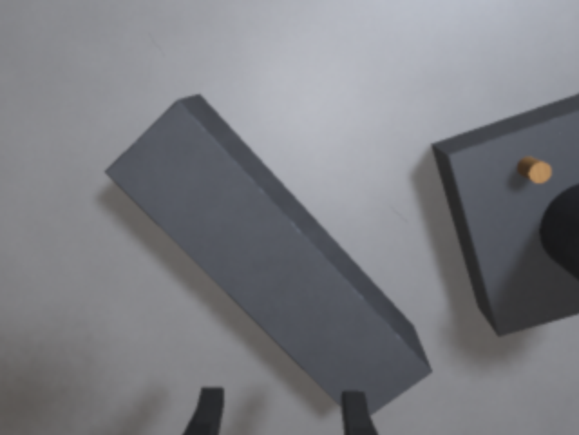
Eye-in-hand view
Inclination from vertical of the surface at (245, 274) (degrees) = 90
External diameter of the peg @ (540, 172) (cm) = 0.8
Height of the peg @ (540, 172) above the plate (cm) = 1.1
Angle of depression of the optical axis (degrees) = 72
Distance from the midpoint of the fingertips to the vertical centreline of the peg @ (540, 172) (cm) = 11.0
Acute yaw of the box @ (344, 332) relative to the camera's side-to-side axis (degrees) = 48
